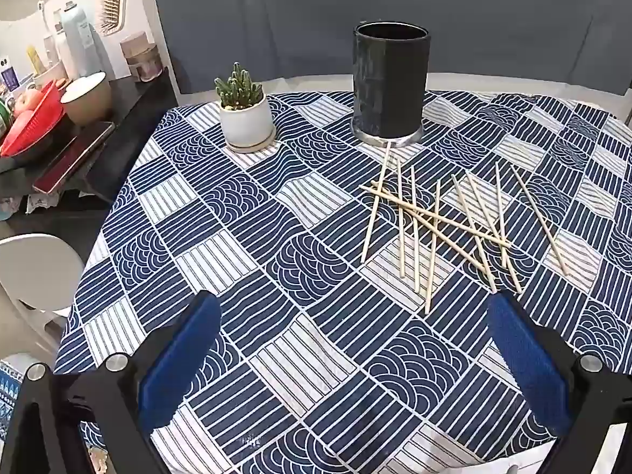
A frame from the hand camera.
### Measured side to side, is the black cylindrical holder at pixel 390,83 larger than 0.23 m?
no

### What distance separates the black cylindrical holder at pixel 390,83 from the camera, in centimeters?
41.6 cm

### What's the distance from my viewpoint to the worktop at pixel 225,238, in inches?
14.2 in

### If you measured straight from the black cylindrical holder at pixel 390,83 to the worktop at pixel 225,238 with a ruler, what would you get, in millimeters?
284 mm

